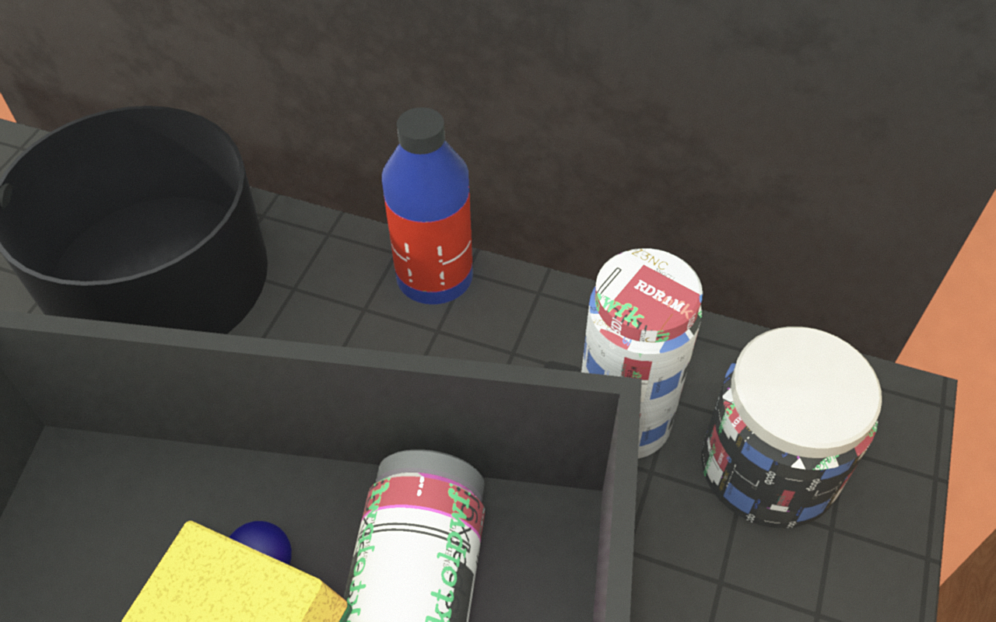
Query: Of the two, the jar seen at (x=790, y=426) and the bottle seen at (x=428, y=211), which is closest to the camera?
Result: the jar
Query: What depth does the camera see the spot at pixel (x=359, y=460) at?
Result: roughly 624 mm
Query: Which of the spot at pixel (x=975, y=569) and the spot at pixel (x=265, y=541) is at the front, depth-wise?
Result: the spot at pixel (x=265, y=541)
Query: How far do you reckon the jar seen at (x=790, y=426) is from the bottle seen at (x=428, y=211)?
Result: roughly 265 mm
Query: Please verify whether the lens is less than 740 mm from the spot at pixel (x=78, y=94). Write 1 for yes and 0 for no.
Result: 0
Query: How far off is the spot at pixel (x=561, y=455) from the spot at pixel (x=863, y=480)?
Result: roughly 203 mm
